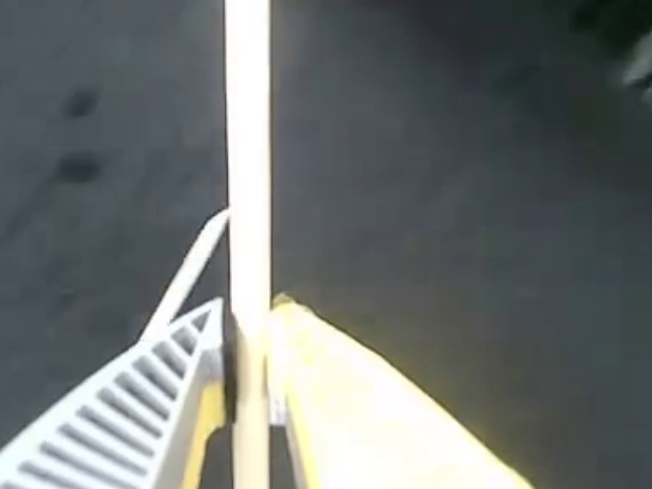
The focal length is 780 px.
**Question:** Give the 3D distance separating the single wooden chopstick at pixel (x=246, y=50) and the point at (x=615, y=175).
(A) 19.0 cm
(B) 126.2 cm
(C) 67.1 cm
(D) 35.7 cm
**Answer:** (D)

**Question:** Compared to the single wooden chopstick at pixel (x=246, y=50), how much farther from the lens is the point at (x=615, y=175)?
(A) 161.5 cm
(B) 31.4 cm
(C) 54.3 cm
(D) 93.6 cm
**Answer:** (B)

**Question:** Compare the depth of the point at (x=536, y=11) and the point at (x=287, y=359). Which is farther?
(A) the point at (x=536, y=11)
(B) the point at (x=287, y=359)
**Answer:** (A)

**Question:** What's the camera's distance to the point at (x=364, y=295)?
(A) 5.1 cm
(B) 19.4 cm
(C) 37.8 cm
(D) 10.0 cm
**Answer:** (C)

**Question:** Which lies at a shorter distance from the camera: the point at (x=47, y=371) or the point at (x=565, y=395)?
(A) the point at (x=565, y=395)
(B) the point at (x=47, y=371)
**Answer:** (B)

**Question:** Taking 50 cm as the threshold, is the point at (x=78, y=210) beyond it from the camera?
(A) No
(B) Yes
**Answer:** (A)

